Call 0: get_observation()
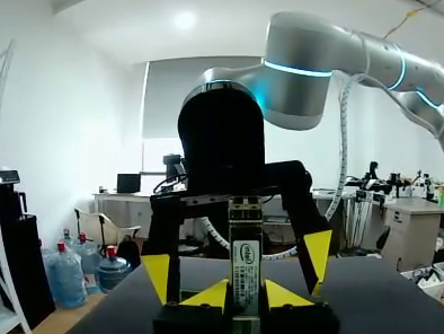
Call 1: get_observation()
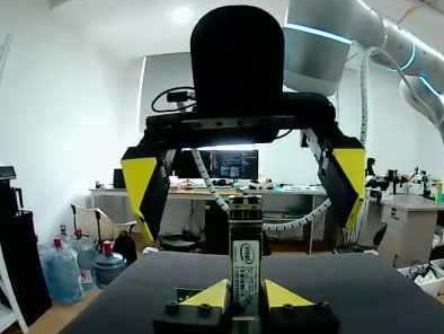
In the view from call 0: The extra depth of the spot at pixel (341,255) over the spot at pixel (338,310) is 1.105 m.
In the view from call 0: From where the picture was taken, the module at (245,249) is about 0.102 m away.
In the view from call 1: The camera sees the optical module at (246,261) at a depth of 0.097 m.
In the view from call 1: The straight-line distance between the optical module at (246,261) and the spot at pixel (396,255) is 2.036 m.
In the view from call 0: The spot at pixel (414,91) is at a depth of 0.356 m.
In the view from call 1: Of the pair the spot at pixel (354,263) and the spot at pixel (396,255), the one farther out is the spot at pixel (396,255).
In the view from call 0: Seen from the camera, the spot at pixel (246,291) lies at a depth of 0.098 m.
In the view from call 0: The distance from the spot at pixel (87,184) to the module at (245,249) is 2.786 m.
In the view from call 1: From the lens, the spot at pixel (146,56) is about 3.075 m away.
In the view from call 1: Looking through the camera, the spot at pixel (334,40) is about 0.251 m away.
